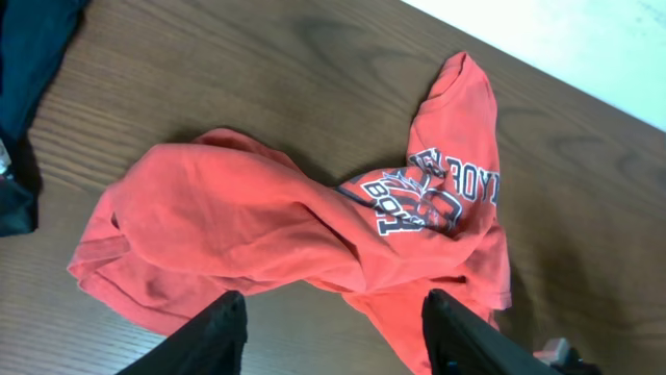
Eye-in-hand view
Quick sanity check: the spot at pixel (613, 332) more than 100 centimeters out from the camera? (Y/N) N
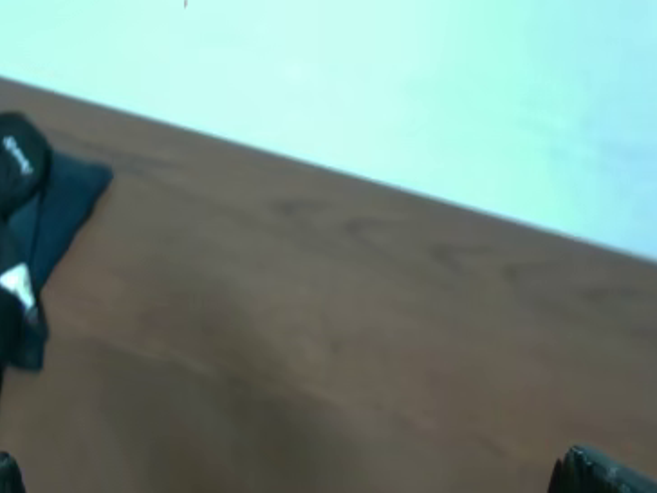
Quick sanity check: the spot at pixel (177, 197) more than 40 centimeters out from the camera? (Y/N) Y
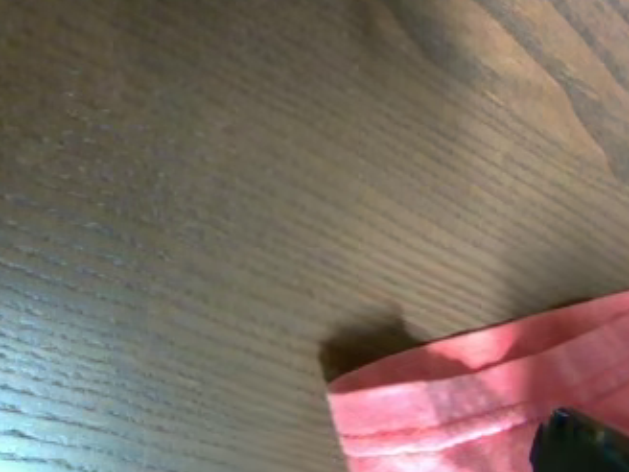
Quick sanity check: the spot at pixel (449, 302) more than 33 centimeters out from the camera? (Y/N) N
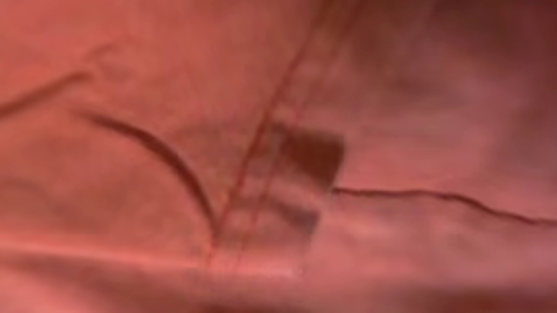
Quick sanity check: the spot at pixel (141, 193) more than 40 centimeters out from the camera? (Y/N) N
